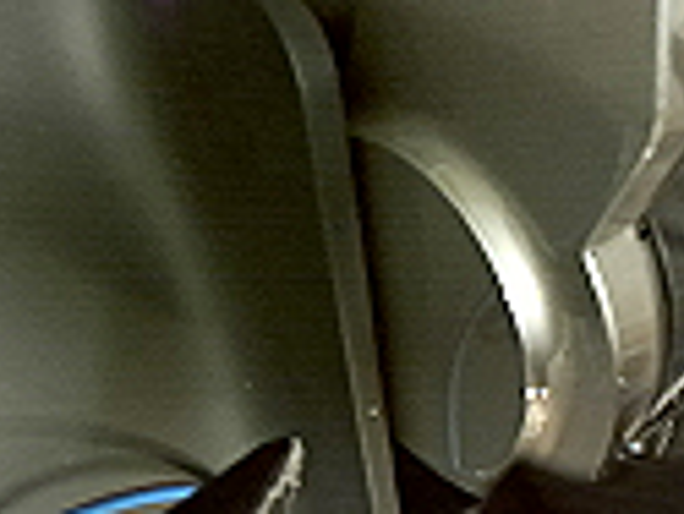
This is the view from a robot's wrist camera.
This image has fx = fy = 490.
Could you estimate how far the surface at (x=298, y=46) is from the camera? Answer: That's 10.7 cm.
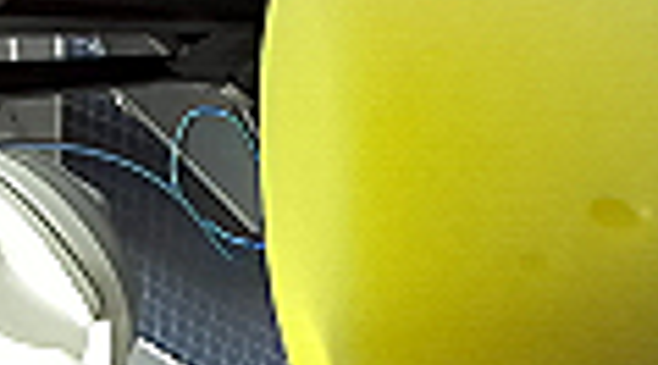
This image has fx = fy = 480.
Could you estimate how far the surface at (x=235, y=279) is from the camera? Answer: That's 104.4 cm.
